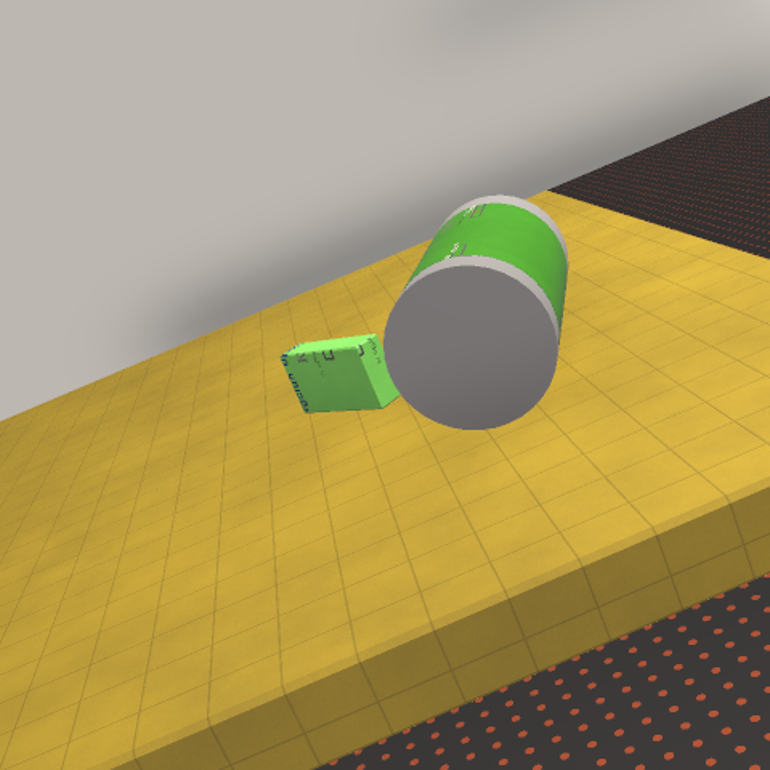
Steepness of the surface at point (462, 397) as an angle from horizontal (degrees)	90°
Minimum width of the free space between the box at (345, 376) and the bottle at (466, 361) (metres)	0.023 m
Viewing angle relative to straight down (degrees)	73°
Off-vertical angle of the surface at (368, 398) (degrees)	1°
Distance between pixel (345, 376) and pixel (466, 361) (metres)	0.105 m
